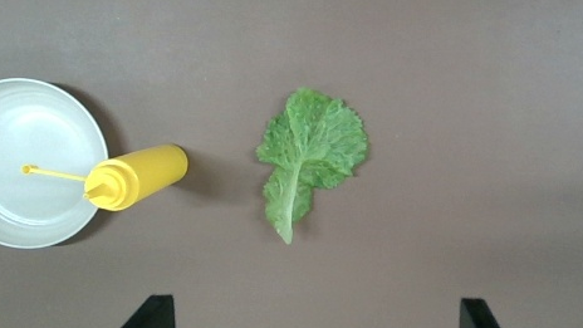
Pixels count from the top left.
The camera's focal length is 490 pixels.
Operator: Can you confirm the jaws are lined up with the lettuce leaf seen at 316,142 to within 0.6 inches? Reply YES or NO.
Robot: NO
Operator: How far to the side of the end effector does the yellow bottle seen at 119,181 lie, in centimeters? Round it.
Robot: left 19 centimeters
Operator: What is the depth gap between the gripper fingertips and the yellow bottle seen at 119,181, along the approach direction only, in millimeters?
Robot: 266 millimeters
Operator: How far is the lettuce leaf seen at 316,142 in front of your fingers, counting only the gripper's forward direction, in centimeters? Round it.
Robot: 40 centimeters
